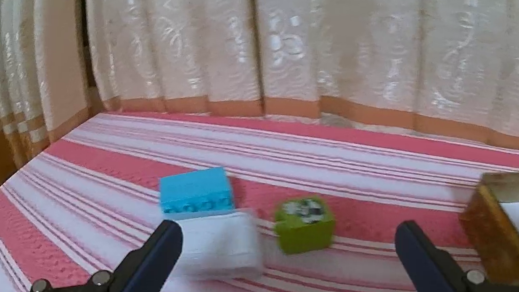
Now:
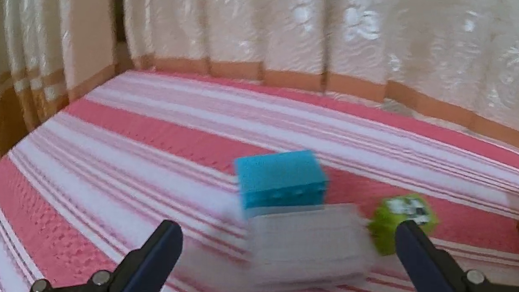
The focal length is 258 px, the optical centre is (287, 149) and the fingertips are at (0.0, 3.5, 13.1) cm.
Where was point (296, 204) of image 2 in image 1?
[201, 210]
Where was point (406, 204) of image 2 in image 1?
[303, 205]
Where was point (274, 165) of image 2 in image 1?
[189, 180]
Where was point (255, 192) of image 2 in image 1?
[169, 202]
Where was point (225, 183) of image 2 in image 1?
[159, 199]
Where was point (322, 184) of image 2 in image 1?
[225, 193]
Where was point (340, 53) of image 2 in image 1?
[269, 78]
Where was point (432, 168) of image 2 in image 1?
[362, 172]
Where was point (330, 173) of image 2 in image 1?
[248, 186]
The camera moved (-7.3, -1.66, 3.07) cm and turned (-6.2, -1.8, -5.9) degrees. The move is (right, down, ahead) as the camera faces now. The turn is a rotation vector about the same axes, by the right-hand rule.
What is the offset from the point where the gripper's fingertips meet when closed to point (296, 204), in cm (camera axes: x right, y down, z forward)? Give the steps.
Same point in image 1: (201, 210)
Lens distortion: too large to triangulate
Estimated depth ≈ 18.0 cm
Right of the camera = (x - centre x) * depth / focal length = (296 - 287) * 18.0 / 258 = 0.6 cm
Down from the camera = (y - centre y) * depth / focal length = (204 - 149) * 18.0 / 258 = 3.8 cm
Offset = (right, down, depth) - fingertips = (0.6, 3.8, 18.0) - (0.0, 3.5, 13.1) = (0.6, 0.3, 4.9) cm
Is that point where the fingertips would close? no
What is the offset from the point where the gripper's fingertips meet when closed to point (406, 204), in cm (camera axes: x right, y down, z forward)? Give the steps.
Same point in image 1: (303, 205)
Lens distortion: too large to triangulate
Estimated depth ≈ 17.2 cm
Right of the camera ≈ 8.7 cm
Down from the camera ≈ 4.0 cm
Offset = (right, down, depth) - fingertips = (8.7, 4.0, 17.2) - (0.0, 3.5, 13.1) = (8.7, 0.5, 4.1) cm
Is that point where the fingertips would close? no
